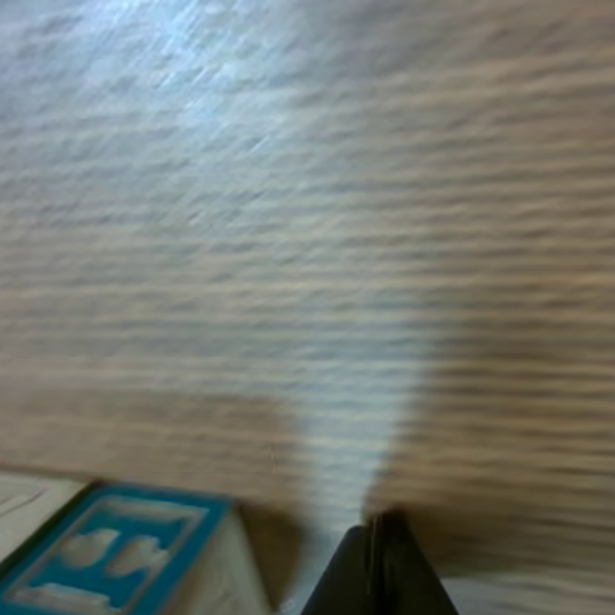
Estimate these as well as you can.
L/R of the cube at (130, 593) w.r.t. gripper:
left
